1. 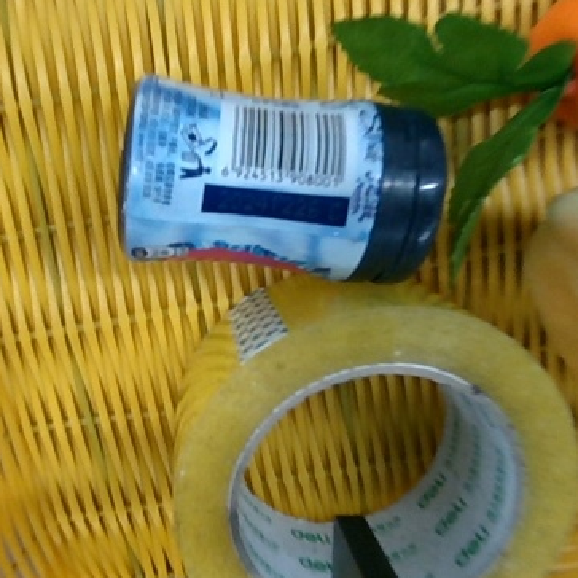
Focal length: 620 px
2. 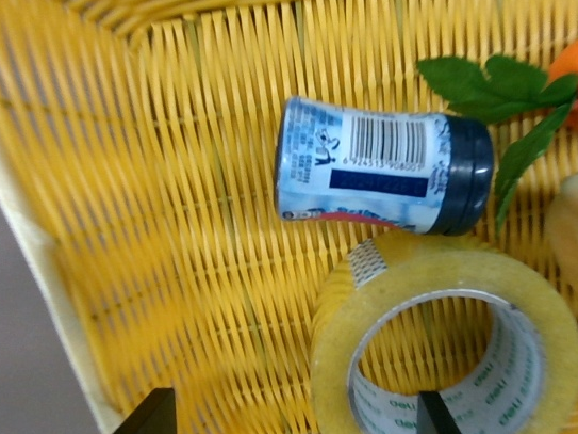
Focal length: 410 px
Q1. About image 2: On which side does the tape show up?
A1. right

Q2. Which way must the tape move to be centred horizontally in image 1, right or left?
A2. left

